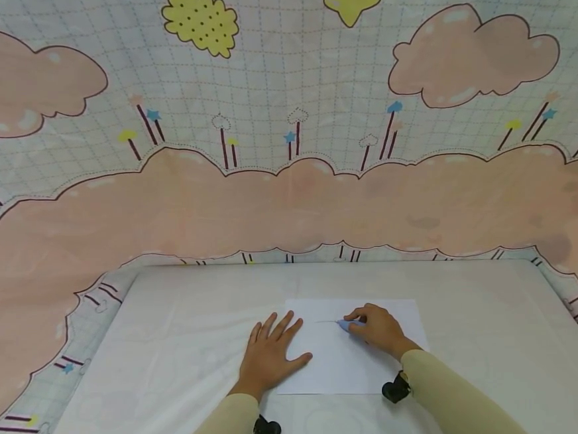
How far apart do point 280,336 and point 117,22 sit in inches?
23.83

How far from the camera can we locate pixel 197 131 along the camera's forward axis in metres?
0.504

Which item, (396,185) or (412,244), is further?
(412,244)

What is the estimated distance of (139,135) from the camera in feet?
1.648

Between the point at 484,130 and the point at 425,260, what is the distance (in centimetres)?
40.9

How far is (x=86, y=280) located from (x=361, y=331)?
549 mm

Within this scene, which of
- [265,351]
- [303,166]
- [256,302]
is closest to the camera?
[303,166]

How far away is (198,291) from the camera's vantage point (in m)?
0.779

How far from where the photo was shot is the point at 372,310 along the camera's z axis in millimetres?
601

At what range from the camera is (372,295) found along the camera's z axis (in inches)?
28.74

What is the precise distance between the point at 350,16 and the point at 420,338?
638mm

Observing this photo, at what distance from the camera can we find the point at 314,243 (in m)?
0.745

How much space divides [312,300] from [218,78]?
1.735 feet

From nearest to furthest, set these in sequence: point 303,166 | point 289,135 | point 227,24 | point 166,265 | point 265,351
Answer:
point 227,24
point 289,135
point 303,166
point 265,351
point 166,265

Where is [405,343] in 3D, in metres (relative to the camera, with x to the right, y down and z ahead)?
(0.200, 0.240, 0.531)

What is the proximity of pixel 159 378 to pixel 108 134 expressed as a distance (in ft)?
1.587

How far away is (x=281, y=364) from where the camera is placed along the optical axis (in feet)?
1.967

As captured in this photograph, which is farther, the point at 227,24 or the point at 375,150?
the point at 375,150

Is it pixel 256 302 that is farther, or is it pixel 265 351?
pixel 256 302

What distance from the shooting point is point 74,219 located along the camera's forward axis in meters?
0.572

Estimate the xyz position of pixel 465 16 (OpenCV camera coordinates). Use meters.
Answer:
(0.219, -0.276, 0.371)

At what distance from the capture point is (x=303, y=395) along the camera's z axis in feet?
1.879

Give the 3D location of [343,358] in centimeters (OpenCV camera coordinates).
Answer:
(10.6, 30.3, 61.5)
